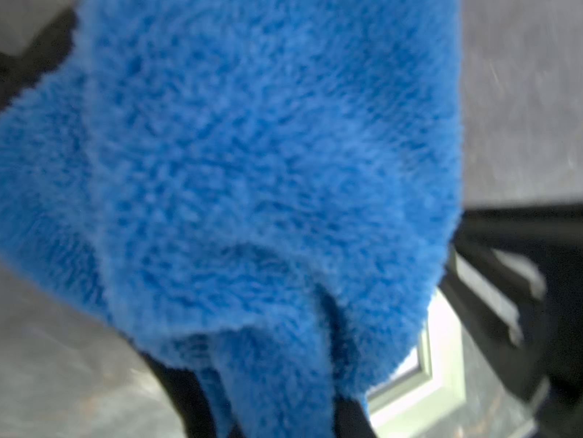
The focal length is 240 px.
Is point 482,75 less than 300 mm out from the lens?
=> Yes
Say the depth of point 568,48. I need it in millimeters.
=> That's 195 mm.
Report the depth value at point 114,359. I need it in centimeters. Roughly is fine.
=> Close to 10 cm.
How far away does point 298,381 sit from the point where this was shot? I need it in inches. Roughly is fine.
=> About 2 in from the camera.
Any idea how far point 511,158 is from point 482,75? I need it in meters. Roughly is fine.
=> Around 0.06 m, point to point.
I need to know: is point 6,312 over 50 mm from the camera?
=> Yes
